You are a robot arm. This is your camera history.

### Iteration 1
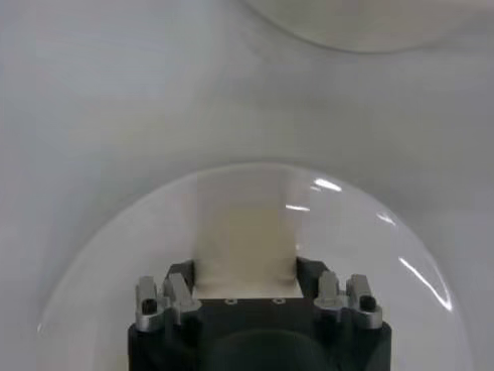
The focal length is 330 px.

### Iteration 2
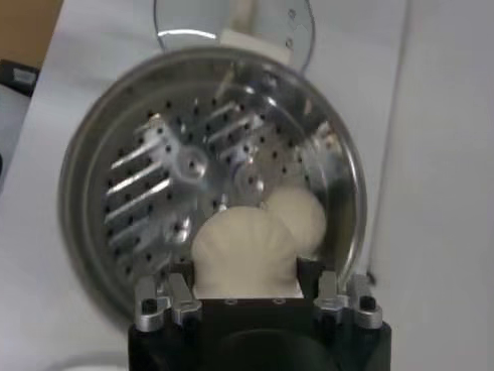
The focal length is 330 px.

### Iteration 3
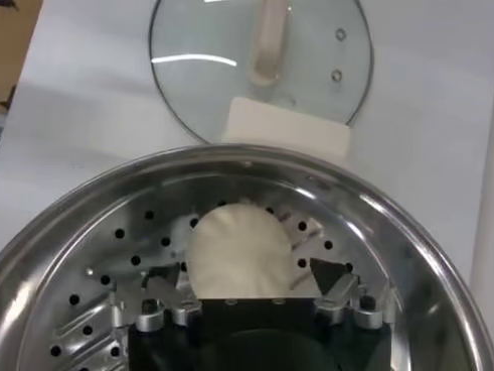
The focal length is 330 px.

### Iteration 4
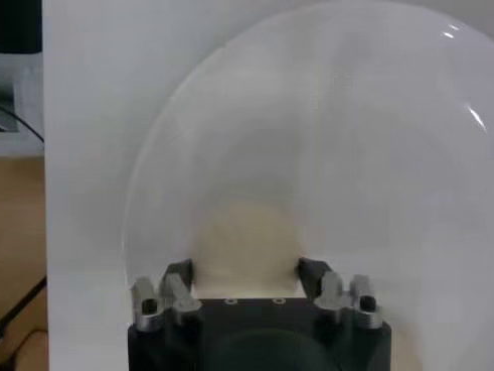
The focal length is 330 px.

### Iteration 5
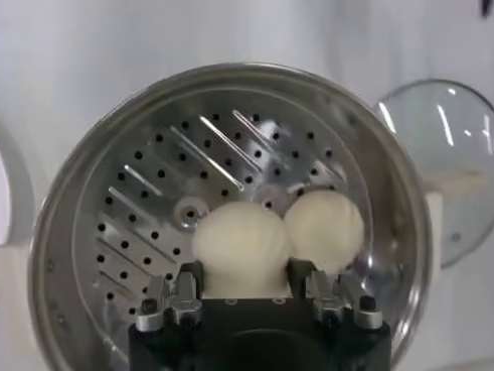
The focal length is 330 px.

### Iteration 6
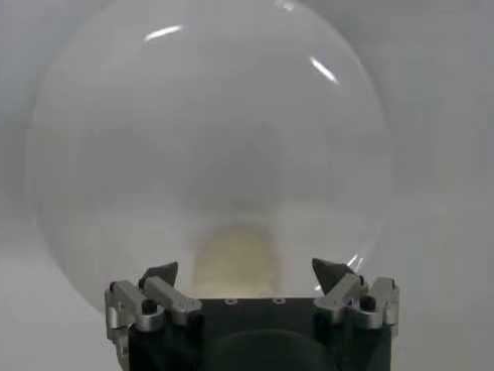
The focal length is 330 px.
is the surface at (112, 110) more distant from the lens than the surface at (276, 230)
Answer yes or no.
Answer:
no
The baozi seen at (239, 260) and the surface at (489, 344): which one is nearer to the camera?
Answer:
the baozi seen at (239, 260)
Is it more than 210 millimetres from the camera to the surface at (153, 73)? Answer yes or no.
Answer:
yes
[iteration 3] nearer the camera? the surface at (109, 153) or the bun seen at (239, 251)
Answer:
the bun seen at (239, 251)
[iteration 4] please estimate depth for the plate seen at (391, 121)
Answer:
235 millimetres
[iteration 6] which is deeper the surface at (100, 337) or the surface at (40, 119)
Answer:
the surface at (100, 337)
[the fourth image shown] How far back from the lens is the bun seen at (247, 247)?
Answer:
241 millimetres
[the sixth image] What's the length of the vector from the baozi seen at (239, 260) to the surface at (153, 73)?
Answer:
184 millimetres
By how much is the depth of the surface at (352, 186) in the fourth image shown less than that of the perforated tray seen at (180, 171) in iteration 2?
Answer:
138 millimetres
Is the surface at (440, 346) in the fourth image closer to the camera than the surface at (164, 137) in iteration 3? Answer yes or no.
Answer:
yes
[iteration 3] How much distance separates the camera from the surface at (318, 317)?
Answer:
152 millimetres
